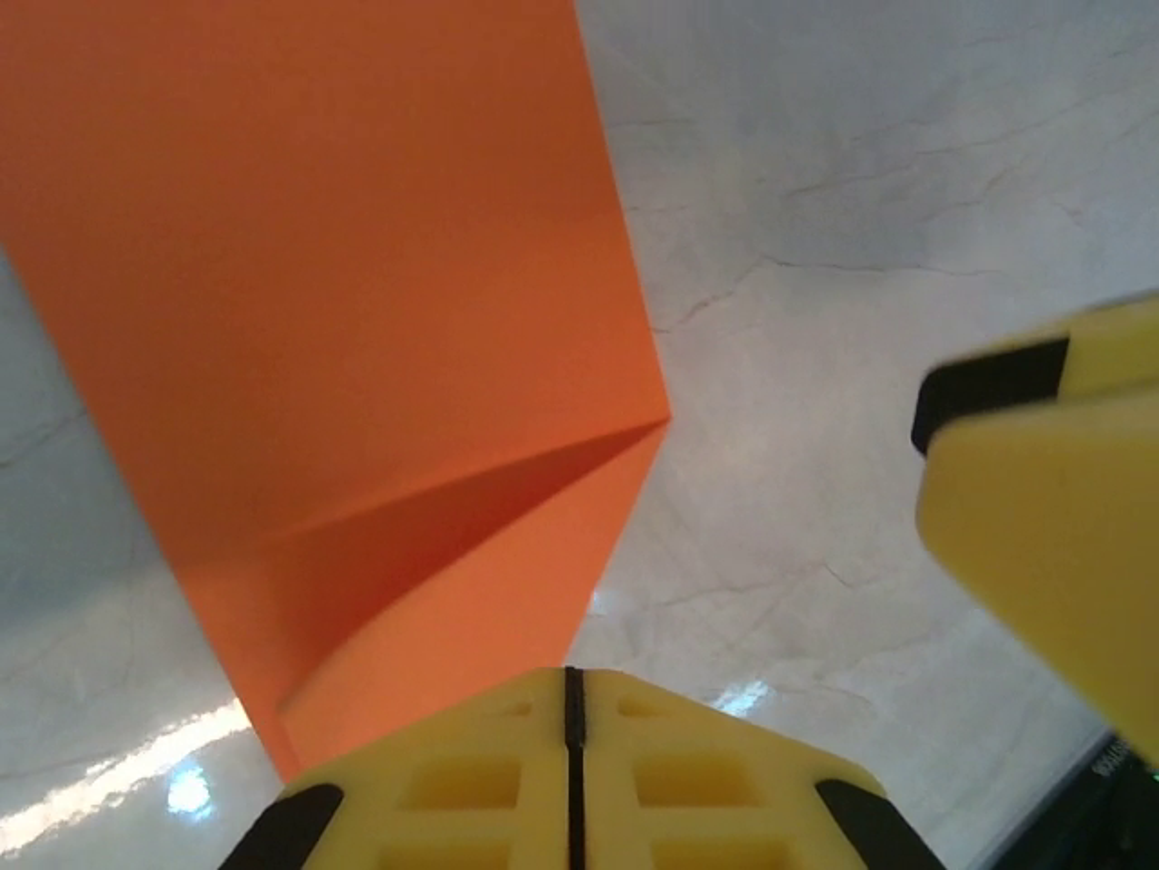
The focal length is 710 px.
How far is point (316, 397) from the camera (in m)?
0.123
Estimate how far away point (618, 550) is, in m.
0.162
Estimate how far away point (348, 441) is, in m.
0.127
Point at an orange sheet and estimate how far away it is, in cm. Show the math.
Location: (316, 240)
Endpoints: (86, 402), (632, 271)
Apparent span = √((632 − 86)² + (402 − 271)²) = 561 px
True span ≈ 10.2 cm
Depth = focal length × true span ÷ apparent span = 710 × 10.2 ÷ 561 = 12.9 cm
